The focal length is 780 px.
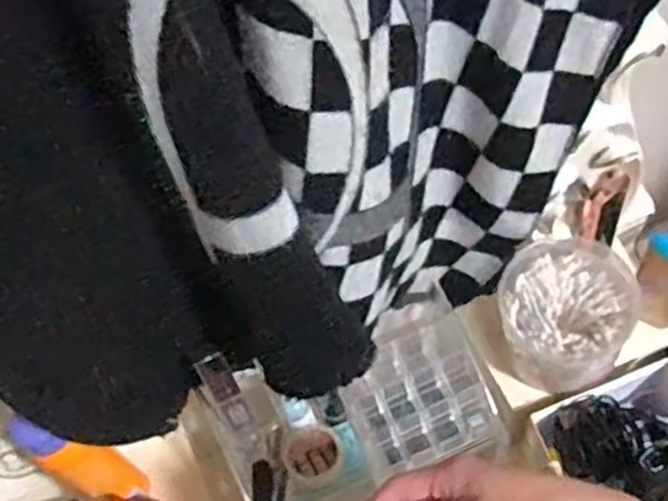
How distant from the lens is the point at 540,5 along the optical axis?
1.359 feet

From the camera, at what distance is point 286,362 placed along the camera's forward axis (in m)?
0.536

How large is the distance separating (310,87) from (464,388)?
0.387 meters

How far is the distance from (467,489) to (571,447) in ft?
0.778

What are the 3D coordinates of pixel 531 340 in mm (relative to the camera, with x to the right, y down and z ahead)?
(168, 77, 640)

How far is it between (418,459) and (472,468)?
0.201 m

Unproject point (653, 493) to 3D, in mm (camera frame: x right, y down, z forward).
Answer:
(259, 195, 584)

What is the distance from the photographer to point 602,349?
62.8cm

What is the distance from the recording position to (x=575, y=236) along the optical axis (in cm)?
66.5

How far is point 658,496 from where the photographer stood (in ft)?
1.903

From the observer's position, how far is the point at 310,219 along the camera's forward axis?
415mm

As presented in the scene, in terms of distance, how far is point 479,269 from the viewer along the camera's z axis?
2.072ft

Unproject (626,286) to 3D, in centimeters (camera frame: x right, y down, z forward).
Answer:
(25.2, 3.2, 64.7)

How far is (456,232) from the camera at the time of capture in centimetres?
58.6

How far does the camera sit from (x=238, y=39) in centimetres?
33.1

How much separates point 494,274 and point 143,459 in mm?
343
